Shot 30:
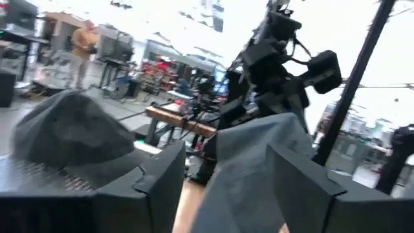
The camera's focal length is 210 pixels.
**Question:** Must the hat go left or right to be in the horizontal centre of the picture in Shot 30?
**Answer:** right

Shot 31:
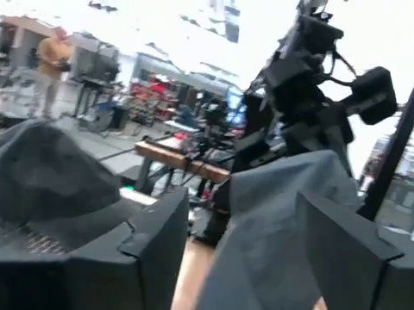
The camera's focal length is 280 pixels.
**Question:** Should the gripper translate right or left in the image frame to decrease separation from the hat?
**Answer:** left

